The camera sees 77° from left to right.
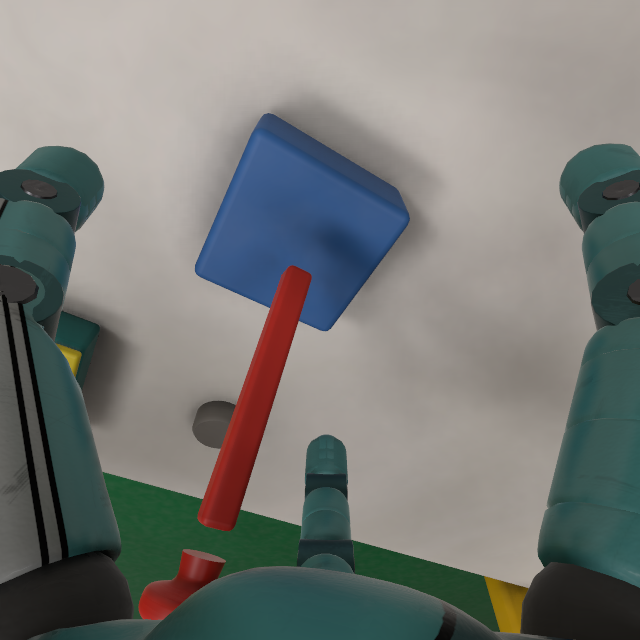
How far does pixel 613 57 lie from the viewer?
0.224 m

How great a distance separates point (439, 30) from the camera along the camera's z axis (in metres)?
0.216

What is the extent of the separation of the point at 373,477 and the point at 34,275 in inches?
18.15

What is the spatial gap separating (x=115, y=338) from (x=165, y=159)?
168 mm

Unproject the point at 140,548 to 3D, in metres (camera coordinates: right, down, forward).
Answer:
(-1.011, 1.288, 2.265)

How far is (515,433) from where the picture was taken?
42.5cm

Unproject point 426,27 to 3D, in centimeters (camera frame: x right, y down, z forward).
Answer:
(5.7, -15.7, 21.6)

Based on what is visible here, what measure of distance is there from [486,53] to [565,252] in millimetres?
151

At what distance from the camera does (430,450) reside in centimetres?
44.3

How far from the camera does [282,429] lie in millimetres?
422

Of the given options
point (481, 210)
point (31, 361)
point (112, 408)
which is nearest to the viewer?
point (31, 361)

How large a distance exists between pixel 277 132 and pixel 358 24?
0.241 ft

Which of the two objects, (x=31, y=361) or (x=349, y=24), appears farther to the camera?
(x=349, y=24)

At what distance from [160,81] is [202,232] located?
0.094 metres

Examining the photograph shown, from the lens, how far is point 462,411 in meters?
0.404

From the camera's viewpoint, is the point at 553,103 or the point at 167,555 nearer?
the point at 553,103

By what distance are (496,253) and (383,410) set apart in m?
0.188

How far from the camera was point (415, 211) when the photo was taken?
10.93 inches

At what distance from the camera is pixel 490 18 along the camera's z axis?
213 millimetres

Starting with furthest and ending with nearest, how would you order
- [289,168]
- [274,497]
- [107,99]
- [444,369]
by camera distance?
[274,497] → [444,369] → [107,99] → [289,168]

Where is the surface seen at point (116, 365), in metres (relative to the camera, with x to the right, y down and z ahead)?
(-0.185, 0.041, 0.366)

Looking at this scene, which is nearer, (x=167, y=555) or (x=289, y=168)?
(x=289, y=168)

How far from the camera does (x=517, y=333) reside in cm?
34.3
